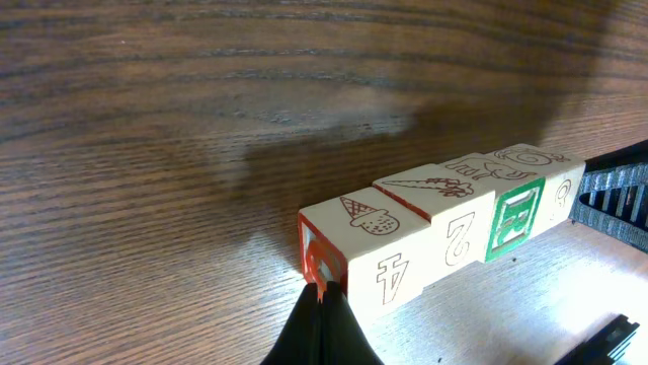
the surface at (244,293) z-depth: 109mm
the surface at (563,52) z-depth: 151mm
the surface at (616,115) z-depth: 204mm
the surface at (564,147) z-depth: 185mm
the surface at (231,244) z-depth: 100mm
